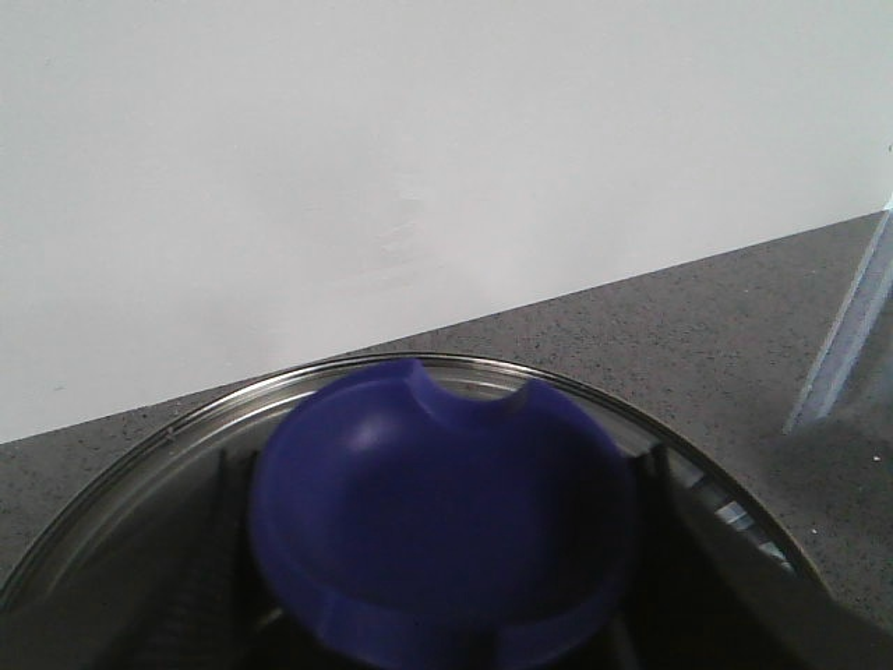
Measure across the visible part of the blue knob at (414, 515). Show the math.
Actual size ≈ 5.6 cm
Endpoints: (253, 489), (634, 552)
Apparent size = √((634 - 253)² + (552 - 489)²) = 386 px
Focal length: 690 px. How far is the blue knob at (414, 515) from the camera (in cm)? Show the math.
Depth = focal length · actual size / apparent size = 690 · 5.6 / 386 = 10.0 cm
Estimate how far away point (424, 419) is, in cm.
12.1
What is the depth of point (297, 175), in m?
0.352
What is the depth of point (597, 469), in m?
0.111
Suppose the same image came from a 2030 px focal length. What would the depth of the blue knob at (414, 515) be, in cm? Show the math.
Depth = focal length · actual size / apparent size = 2030 · 5.6 / 386 = 29.5 cm
